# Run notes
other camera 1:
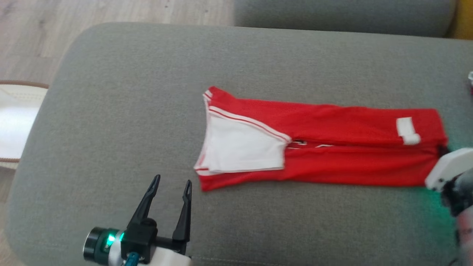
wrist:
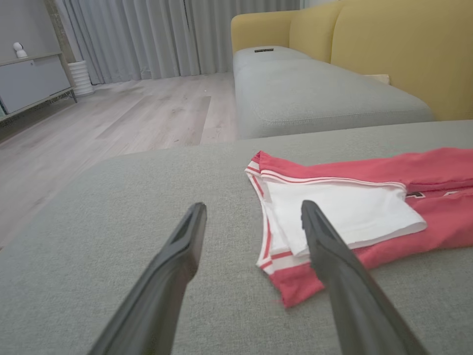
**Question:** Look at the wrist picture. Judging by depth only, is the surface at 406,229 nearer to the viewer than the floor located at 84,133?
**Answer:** Yes

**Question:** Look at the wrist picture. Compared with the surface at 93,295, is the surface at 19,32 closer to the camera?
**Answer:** No

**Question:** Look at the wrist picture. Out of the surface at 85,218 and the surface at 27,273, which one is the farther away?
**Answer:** The surface at 85,218 sits farther back.

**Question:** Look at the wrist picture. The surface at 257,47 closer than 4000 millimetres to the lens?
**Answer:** Yes

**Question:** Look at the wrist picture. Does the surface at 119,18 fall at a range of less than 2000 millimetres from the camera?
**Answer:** No

